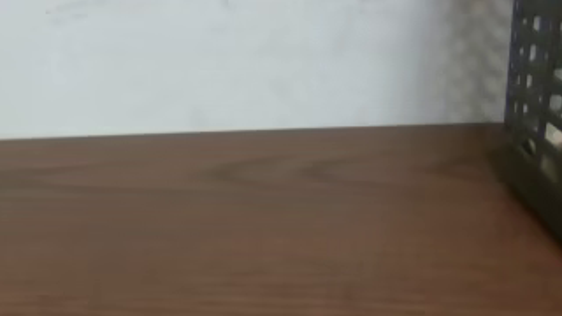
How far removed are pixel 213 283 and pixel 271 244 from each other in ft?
0.204

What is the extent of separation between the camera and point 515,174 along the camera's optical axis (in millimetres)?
498

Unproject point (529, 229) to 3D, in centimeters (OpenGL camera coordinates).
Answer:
(18.4, -5.5, -45.1)

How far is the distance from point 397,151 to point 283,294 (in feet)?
0.812

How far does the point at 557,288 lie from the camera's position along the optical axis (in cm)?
38.5

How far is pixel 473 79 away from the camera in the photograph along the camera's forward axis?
62.3 cm

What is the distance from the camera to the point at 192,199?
1.614ft

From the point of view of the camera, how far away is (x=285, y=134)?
620mm

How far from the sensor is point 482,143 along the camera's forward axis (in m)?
0.592

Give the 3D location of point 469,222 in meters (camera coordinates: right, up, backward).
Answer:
(0.143, -0.051, -0.459)

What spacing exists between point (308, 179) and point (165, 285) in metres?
0.186

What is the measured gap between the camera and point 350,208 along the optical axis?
0.477 metres

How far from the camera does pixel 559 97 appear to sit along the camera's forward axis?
424mm

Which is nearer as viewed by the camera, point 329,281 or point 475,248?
point 329,281

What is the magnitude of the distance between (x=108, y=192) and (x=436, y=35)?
0.355 metres

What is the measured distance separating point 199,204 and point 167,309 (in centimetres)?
13.8

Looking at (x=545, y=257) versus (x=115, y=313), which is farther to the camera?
(x=545, y=257)

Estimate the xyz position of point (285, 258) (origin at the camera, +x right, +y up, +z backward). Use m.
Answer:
(0.002, -0.073, -0.411)

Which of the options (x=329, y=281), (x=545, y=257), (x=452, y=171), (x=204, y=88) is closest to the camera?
(x=329, y=281)

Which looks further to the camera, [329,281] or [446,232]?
[446,232]

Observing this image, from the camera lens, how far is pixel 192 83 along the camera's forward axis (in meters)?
0.602

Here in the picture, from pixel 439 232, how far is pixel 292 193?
12.5 cm

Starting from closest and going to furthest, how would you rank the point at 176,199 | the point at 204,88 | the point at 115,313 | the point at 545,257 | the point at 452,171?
the point at 115,313 → the point at 545,257 → the point at 176,199 → the point at 452,171 → the point at 204,88
